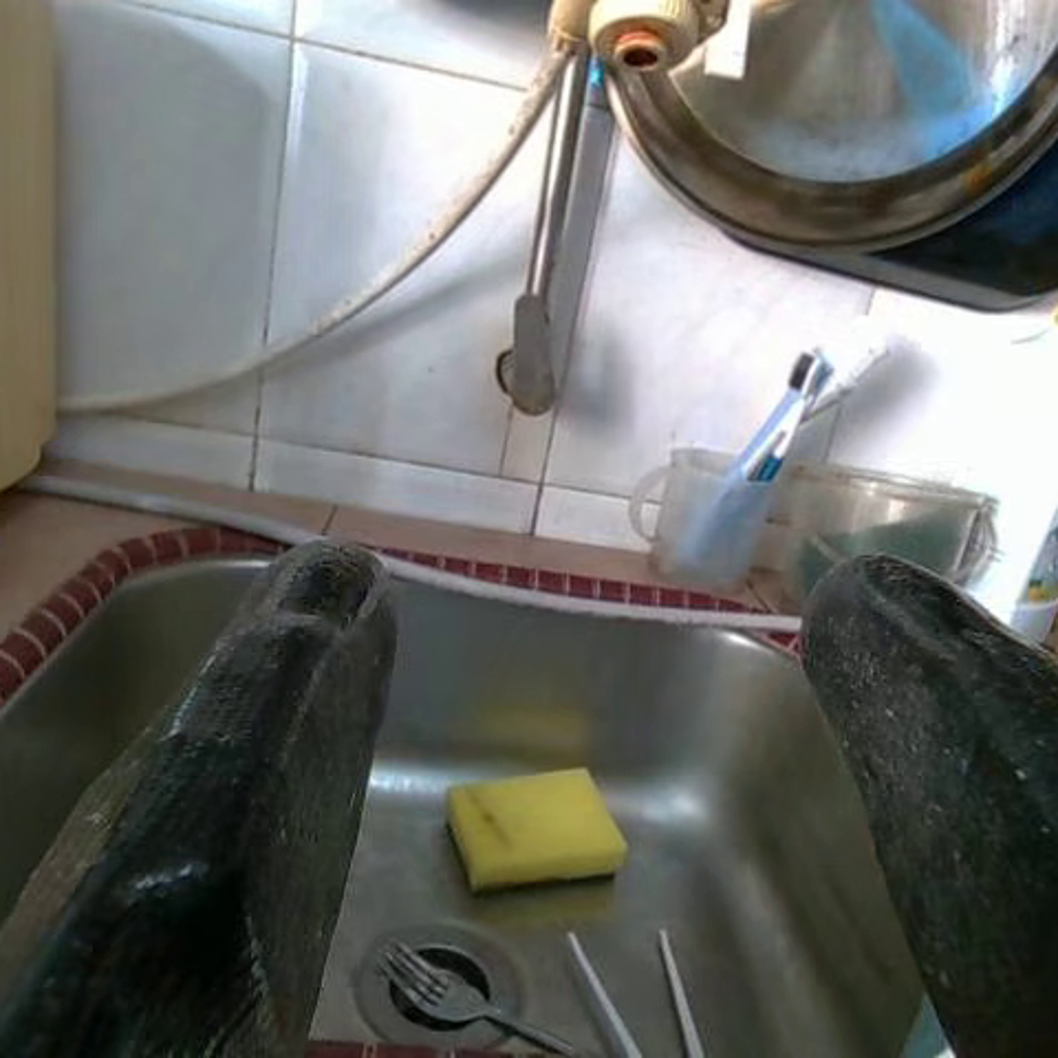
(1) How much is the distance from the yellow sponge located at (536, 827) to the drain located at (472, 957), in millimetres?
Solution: 84 millimeters
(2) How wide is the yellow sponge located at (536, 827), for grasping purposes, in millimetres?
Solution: 65 millimeters
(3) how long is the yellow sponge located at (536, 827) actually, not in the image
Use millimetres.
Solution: 96 millimeters
